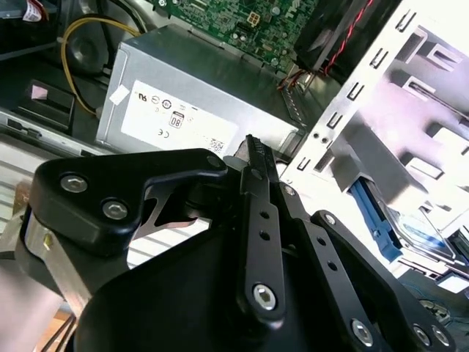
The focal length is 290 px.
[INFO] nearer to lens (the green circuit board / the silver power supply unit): The silver power supply unit
